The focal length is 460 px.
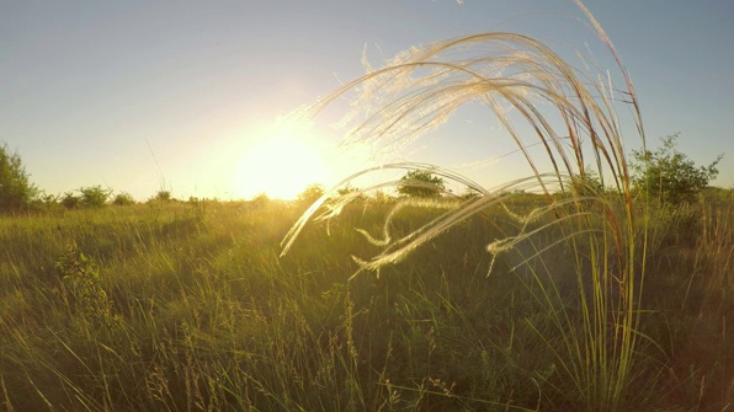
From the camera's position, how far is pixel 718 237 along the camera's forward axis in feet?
13.6

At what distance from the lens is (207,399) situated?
2.35m

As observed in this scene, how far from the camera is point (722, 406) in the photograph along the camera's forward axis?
7.35ft

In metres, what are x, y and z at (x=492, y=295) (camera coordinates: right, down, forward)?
(0.86, 0.62, 3.17)

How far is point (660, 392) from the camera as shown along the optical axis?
2368 millimetres

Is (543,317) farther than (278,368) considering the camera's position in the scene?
Yes

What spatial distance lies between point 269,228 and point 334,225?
3.57 ft

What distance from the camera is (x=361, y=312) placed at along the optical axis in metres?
2.91

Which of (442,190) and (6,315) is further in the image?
(6,315)

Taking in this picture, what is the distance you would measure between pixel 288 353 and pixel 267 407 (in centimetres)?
29

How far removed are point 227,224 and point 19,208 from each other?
14879mm

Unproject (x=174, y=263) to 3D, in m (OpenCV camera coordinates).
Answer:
(-1.92, 0.58, 4.61)

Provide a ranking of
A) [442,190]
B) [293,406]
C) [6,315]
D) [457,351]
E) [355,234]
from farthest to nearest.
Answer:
1. [355,234]
2. [6,315]
3. [457,351]
4. [293,406]
5. [442,190]

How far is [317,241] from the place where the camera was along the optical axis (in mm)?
4832

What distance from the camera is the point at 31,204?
56.6ft

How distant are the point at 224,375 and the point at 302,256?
213 centimetres

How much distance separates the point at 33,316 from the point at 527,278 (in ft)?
13.0

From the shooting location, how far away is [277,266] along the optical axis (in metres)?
4.09

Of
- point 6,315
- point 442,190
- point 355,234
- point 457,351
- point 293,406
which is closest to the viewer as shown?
point 442,190

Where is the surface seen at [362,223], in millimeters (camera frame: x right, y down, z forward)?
(-52, 212, 5628)

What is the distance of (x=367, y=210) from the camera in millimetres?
6644

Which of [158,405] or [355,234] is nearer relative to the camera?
[158,405]

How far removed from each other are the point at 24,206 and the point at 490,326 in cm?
1996
